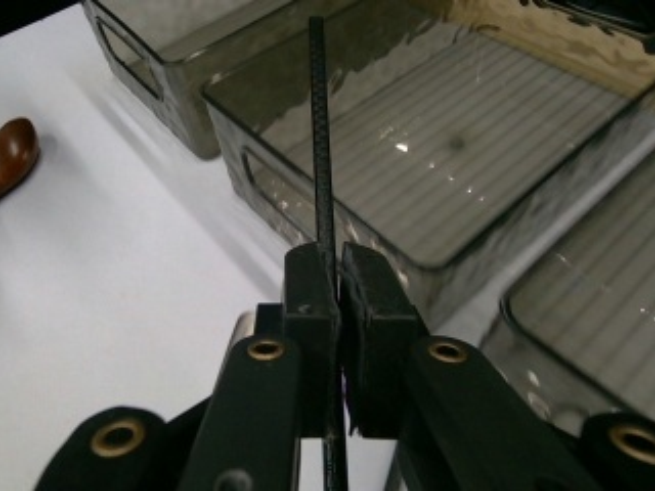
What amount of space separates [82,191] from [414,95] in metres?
0.24

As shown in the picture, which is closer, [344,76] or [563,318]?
[563,318]

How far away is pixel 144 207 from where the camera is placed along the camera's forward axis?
0.28 metres

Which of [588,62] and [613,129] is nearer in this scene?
[613,129]

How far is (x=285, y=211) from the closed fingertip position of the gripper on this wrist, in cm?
11.7

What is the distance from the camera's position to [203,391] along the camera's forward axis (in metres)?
0.21

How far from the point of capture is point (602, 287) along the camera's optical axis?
0.23m

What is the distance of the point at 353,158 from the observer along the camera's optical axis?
0.955ft

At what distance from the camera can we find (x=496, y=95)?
0.32 m

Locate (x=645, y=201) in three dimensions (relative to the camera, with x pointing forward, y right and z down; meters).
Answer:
(0.262, 0.174, -0.024)

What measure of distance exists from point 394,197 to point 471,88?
0.12 meters

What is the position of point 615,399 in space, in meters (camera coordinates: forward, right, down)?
(0.132, 0.080, 0.043)

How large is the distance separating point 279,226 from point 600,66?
248 mm

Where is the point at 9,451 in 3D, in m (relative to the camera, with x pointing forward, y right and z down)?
(0.196, -0.151, 0.098)

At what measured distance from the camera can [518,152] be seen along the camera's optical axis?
0.29 metres

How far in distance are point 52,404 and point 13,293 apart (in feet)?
0.26

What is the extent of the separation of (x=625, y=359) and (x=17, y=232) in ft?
1.14

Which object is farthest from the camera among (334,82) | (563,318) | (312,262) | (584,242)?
(334,82)

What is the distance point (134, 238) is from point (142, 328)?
63 mm

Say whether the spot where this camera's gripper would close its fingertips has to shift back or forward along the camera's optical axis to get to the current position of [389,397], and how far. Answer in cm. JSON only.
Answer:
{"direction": "back", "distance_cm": 3.7}

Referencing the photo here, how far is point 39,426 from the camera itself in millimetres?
202

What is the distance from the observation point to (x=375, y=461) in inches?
7.47

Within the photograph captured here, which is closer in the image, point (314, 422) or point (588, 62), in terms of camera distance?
point (314, 422)

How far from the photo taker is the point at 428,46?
0.35m

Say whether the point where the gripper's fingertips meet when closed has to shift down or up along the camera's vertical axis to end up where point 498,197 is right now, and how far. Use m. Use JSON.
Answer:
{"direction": "up", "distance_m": 0.034}

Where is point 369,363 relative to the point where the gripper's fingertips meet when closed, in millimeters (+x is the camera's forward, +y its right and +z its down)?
(-38, 9, 13)

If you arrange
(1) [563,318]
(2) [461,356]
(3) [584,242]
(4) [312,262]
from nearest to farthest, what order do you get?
(2) [461,356]
(4) [312,262]
(1) [563,318]
(3) [584,242]
